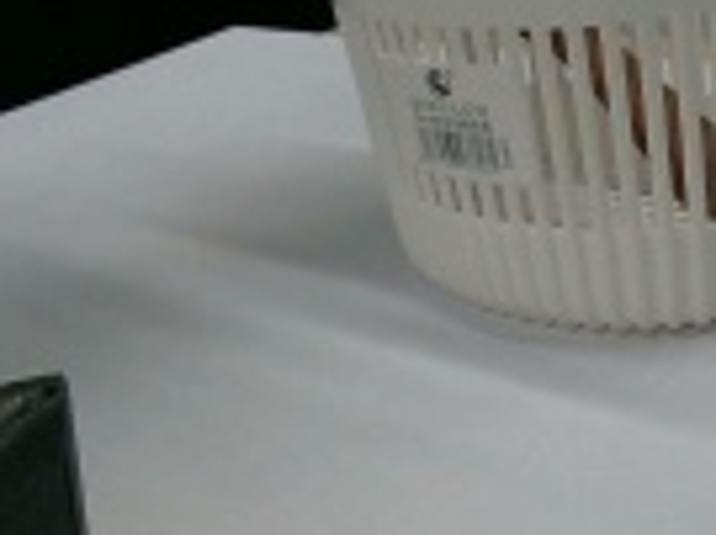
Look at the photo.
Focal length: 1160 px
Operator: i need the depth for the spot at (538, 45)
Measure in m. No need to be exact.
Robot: 0.26 metres
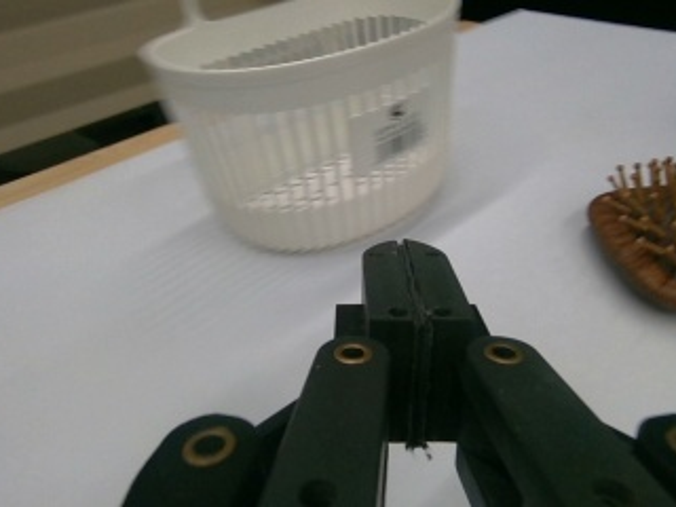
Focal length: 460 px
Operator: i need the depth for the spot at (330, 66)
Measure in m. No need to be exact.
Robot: 0.18 metres
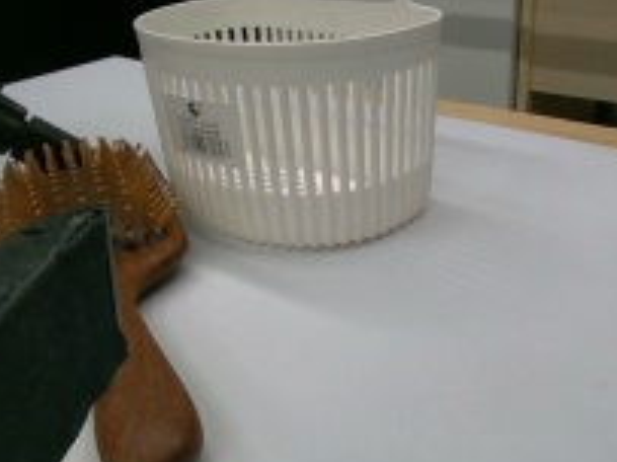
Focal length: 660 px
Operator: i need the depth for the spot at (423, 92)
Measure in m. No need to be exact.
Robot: 0.31 metres
